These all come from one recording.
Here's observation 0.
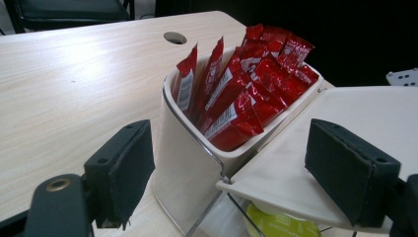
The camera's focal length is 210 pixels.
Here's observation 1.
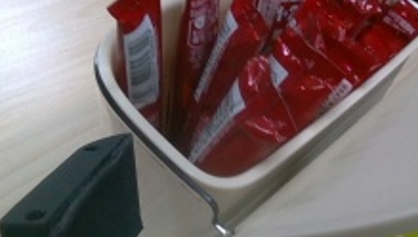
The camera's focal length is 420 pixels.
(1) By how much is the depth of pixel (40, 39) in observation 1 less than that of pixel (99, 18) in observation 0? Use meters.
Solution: 0.514 m
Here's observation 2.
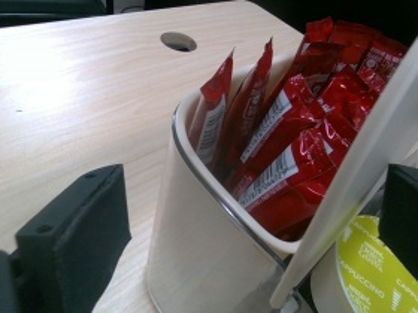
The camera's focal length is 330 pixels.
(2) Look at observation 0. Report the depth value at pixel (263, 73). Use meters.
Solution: 0.169 m
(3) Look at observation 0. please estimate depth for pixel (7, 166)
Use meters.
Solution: 0.202 m
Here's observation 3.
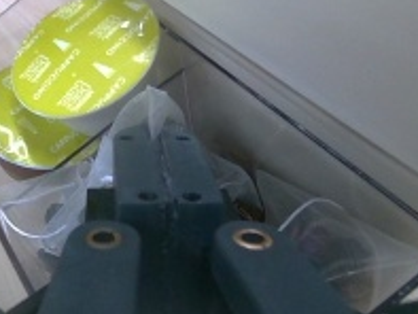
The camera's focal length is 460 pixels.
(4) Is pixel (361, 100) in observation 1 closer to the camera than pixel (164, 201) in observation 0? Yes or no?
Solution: yes
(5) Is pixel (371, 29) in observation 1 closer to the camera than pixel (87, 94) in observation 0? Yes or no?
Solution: yes
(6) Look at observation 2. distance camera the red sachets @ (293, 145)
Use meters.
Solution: 0.112 m
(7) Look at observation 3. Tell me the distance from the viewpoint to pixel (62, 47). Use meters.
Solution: 0.149 m
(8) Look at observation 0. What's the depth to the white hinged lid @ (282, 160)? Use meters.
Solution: 0.124 m
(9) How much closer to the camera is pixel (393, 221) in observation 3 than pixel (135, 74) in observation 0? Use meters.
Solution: 0.229 m
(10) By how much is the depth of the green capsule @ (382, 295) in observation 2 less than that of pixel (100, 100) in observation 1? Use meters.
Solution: 0.196 m
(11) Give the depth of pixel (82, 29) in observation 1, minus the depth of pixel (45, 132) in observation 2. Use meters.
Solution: 0.089 m
